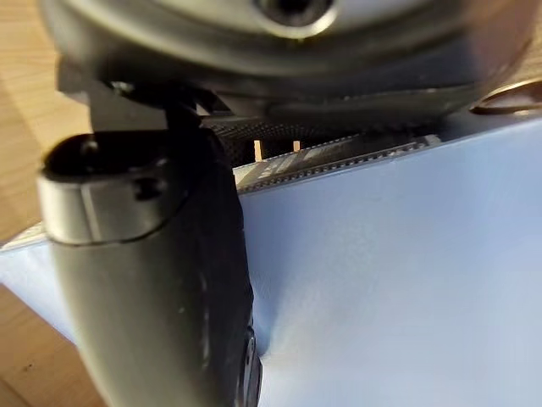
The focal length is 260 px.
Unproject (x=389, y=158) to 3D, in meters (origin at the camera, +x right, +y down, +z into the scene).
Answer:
(0.028, -0.012, 0.063)

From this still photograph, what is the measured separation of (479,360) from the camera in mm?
88

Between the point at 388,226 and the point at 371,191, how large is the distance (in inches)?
0.45

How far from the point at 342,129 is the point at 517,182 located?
0.044 m

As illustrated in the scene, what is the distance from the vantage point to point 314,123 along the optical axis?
6.7 cm

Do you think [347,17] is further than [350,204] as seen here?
No

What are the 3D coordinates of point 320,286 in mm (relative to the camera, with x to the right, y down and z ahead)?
(14, 25, 82)

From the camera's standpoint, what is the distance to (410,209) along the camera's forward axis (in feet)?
0.215

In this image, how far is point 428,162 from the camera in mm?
61

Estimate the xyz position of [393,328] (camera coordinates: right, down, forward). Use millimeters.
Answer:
(39, 40, 86)

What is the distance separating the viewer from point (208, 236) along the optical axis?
5.8cm

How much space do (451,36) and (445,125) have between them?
29 mm

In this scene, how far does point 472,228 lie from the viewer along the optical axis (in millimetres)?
66

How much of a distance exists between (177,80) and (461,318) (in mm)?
101

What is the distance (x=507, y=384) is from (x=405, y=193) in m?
0.089

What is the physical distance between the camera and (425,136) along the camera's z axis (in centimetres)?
6.6

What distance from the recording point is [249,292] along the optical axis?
0.078 m

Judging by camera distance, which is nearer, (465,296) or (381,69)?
(381,69)

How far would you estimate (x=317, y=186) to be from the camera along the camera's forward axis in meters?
0.068
